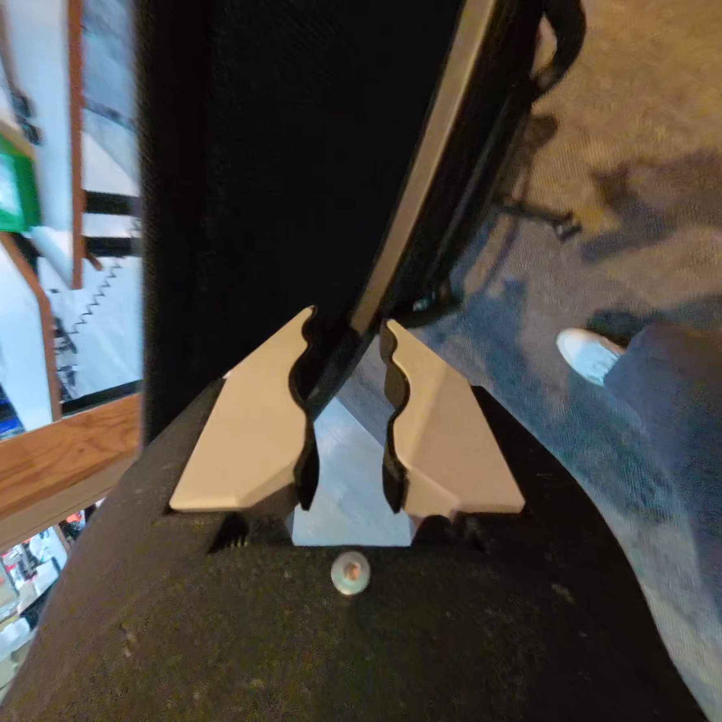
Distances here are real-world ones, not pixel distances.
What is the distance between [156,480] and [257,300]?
99 millimetres

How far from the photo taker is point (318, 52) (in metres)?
0.112

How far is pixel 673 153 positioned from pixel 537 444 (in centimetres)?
98.9

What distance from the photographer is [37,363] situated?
1162 millimetres

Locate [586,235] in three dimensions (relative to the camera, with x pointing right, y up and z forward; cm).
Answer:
(56.2, 31.5, 81.0)

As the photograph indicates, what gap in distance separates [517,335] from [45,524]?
130.6cm

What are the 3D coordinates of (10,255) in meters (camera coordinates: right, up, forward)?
(-1.079, 0.326, 0.978)

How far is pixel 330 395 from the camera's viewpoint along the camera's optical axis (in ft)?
0.555

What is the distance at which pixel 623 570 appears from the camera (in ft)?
0.184

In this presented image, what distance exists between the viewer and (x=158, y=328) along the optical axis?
0.122 metres

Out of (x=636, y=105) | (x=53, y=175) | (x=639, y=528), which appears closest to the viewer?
(x=636, y=105)

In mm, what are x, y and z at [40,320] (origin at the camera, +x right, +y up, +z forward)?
(-993, 127, 994)

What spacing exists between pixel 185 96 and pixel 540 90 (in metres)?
0.611

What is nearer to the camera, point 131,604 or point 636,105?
point 131,604

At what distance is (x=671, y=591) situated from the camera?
0.953 m

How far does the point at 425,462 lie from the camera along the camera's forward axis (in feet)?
0.239

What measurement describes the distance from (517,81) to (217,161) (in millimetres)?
381

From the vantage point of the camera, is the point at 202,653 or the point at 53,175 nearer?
the point at 202,653

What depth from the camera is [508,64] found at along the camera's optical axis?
0.858ft

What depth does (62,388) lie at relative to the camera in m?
3.920

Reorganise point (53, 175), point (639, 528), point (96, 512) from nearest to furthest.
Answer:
1. point (96, 512)
2. point (53, 175)
3. point (639, 528)

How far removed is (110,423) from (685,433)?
1138 mm

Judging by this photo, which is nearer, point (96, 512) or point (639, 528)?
point (96, 512)
